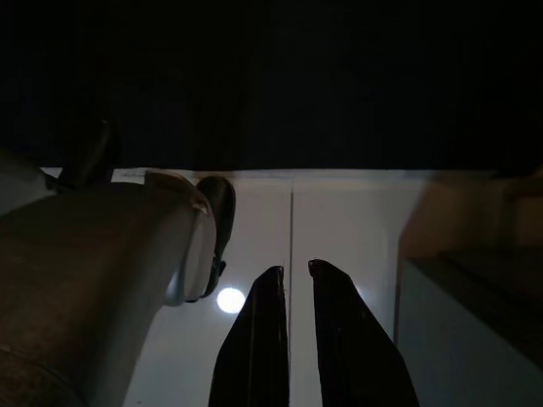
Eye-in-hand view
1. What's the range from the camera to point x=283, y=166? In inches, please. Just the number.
23.7
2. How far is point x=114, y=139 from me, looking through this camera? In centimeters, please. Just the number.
58.2
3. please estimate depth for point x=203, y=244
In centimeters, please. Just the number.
32.8
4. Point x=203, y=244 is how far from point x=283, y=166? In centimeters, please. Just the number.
29.9
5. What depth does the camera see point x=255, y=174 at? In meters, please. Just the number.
0.603
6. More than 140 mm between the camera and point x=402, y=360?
no
